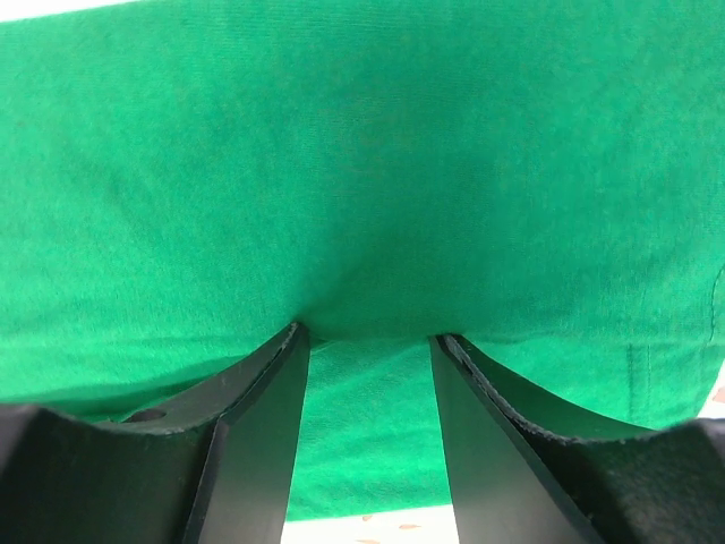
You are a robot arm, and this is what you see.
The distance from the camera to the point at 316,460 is 0.189 meters.
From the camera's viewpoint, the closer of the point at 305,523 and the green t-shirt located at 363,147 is the green t-shirt located at 363,147.
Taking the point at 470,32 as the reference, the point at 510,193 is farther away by 0.022 meters.
